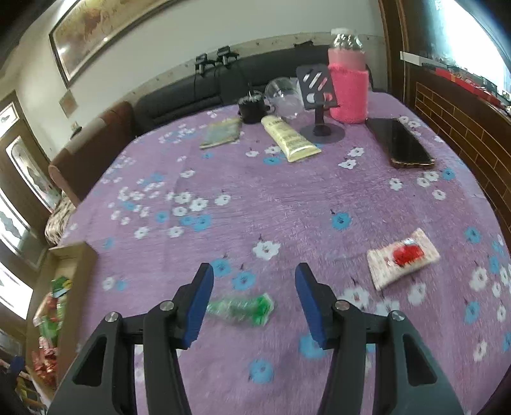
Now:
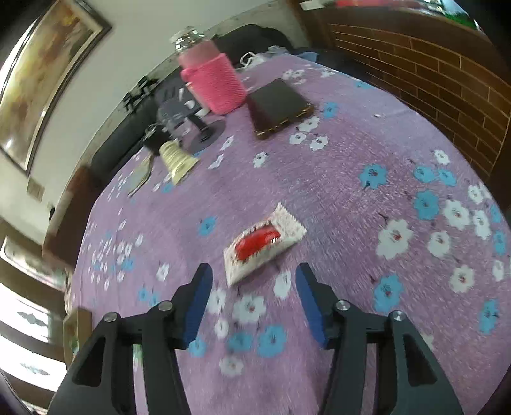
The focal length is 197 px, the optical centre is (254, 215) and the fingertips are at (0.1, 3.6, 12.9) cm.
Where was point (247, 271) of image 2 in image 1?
[398, 276]
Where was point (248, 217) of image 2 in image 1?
[387, 229]
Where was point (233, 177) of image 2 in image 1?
[369, 187]
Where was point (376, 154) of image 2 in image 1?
[475, 221]
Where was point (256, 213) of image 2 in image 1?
[394, 228]
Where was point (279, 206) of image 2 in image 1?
[419, 230]
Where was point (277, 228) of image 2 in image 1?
[421, 247]
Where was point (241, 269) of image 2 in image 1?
[397, 273]
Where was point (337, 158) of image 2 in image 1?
[451, 212]
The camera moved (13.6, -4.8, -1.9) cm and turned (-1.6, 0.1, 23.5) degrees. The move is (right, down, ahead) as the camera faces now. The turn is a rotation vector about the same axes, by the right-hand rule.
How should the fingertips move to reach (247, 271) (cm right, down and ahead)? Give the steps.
Same point in image 1: (398, 276)
Lens distortion: too large to triangulate
Depth by eye: about 14.7 cm
Right of the camera = (x - centre x) * depth / focal length = (247 - 254) * 14.7 / 197 = -0.5 cm
Down from the camera = (y - centre y) * depth / focal length = (271 - 215) * 14.7 / 197 = 4.2 cm
From the fingertips = (right, down, depth) - fingertips = (-0.5, 4.2, 14.7) - (0.1, 3.6, 12.9) = (-0.6, 0.6, 1.8) cm
Would the fingertips close on that exact spot? no
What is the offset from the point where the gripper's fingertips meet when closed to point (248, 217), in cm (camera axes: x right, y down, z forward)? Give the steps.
Same point in image 1: (387, 229)
Lens distortion: too large to triangulate
Depth by eye: about 18.4 cm
Right of the camera = (x - centre x) * depth / focal length = (248 - 254) * 18.4 / 197 = -0.6 cm
Down from the camera = (y - centre y) * depth / focal length = (217 - 215) * 18.4 / 197 = 0.2 cm
From the fingertips = (right, down, depth) - fingertips = (-0.6, 0.2, 18.4) - (0.1, 3.6, 12.9) = (-0.7, -3.4, 5.5) cm
Would the fingertips close on that exact spot? no
